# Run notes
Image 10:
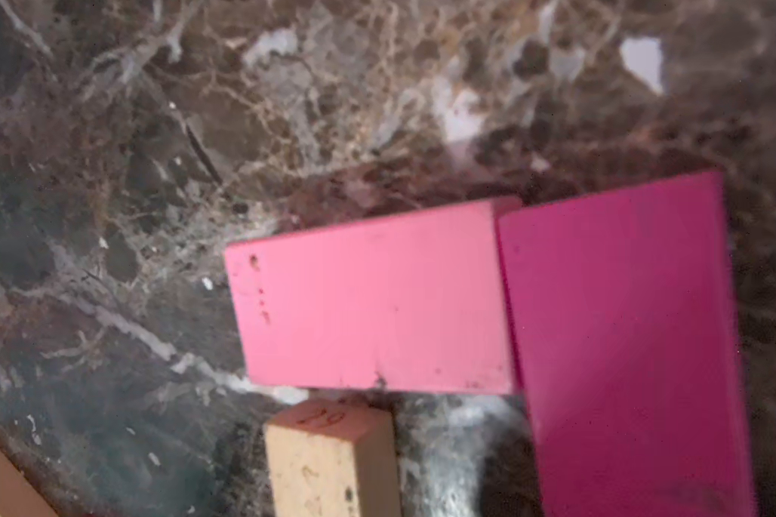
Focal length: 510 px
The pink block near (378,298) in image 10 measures 28 mm across.
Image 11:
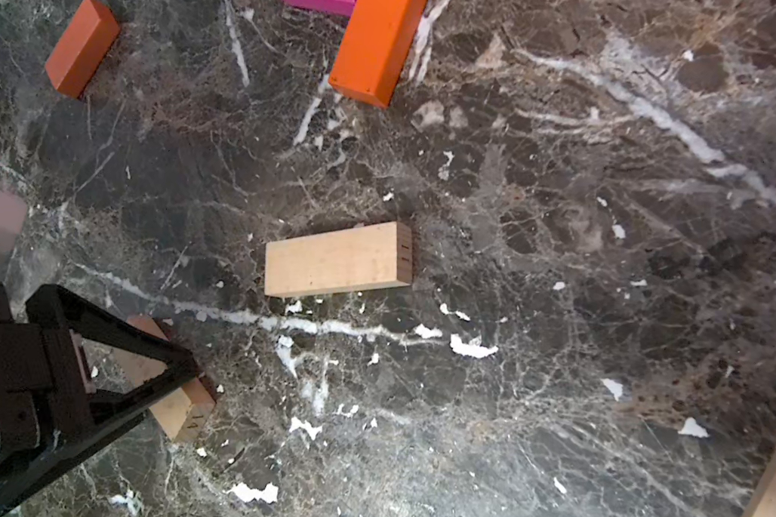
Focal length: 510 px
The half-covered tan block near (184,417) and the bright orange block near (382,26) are 207 mm apart.
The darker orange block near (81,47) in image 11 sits 351 mm from the camera.
